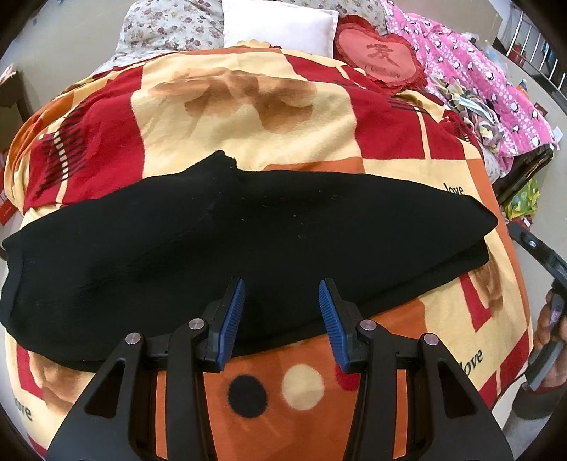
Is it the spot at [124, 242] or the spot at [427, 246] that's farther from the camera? the spot at [427, 246]
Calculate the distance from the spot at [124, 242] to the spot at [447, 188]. 41.0cm
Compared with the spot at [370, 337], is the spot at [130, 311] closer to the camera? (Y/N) N
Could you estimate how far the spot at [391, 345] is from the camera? 6.3cm
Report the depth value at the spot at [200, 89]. 18.4cm
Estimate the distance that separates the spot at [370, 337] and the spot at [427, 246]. 15.3cm
